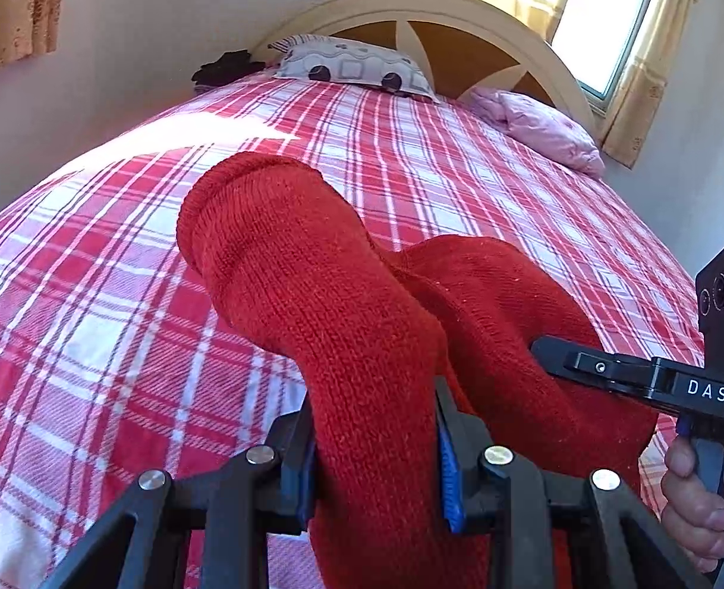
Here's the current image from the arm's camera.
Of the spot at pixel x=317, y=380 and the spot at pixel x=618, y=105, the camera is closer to the spot at pixel x=317, y=380.
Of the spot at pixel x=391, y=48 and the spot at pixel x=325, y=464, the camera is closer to the spot at pixel x=325, y=464.
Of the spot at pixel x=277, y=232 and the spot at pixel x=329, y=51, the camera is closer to the spot at pixel x=277, y=232.
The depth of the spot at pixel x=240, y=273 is 13.1 cm.
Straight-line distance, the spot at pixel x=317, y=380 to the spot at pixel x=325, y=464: 2.3 cm.
